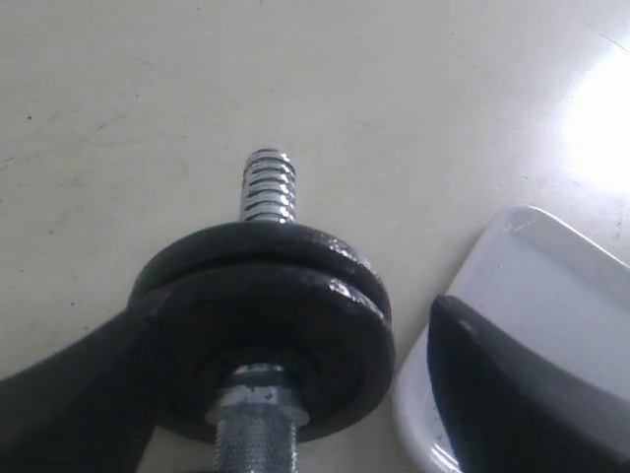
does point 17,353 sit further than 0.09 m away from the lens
Yes

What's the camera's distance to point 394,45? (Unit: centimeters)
41.6 cm

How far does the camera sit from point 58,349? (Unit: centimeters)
19.8 cm

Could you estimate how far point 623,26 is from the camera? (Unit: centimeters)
55.4 cm

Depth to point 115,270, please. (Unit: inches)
8.9 in

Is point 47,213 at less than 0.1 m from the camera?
No

